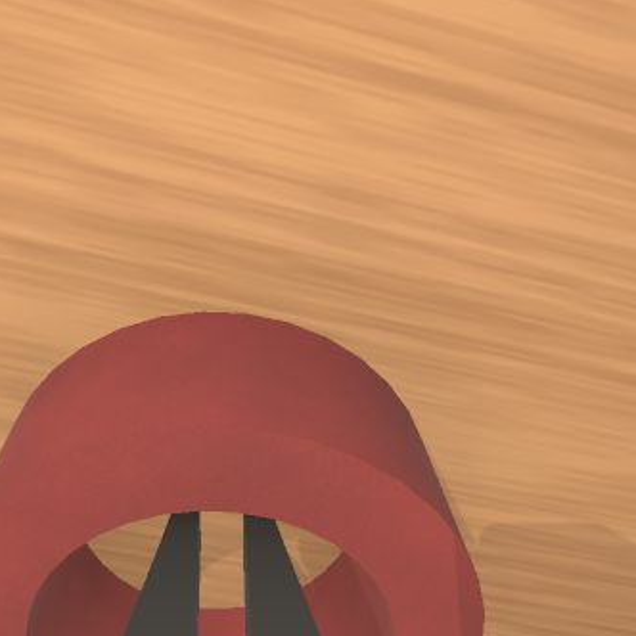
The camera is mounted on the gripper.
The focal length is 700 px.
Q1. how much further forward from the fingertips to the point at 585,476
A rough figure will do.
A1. 3 cm

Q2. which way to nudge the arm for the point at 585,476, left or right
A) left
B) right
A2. B

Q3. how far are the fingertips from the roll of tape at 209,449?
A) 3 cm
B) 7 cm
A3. A

